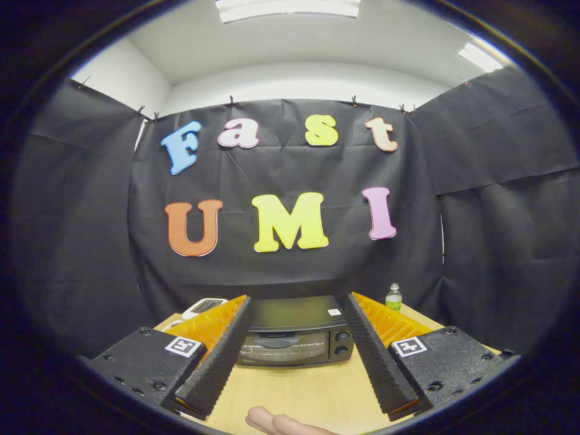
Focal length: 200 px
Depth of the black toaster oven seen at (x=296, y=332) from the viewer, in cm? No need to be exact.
37cm
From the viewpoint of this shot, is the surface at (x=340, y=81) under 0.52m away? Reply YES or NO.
NO
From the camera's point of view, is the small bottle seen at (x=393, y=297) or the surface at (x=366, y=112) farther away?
The surface at (x=366, y=112)
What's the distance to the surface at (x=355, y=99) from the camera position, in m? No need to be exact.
1.09m
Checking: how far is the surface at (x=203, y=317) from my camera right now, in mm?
100mm
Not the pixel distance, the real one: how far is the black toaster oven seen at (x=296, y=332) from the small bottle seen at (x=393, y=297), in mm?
367mm
